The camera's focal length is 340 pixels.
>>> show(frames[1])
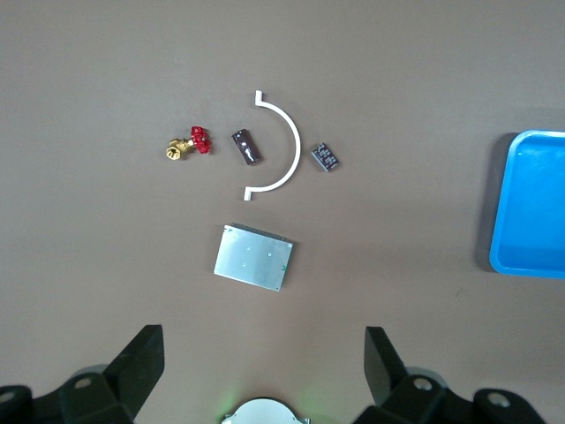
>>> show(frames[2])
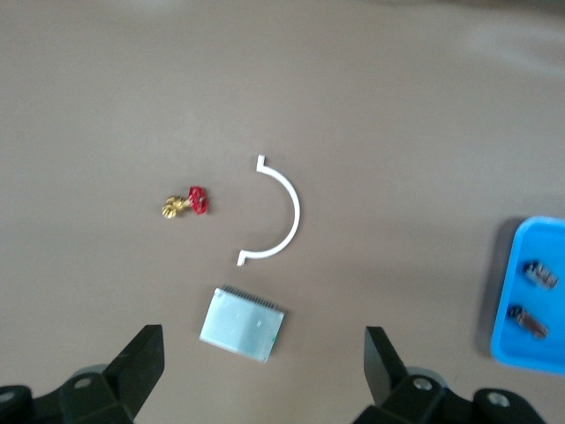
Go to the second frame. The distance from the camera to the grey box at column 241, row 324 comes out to 61.2 centimeters.
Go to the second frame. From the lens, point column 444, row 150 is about 59.6 centimeters away.
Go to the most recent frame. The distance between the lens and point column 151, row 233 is 64.5 centimeters.
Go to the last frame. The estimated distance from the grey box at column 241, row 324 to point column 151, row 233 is 24.0 centimeters.
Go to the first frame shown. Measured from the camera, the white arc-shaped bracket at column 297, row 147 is 62.4 centimeters away.
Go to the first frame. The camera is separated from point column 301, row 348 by 71.0 centimeters.
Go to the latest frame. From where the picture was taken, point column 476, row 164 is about 59.5 centimeters away.
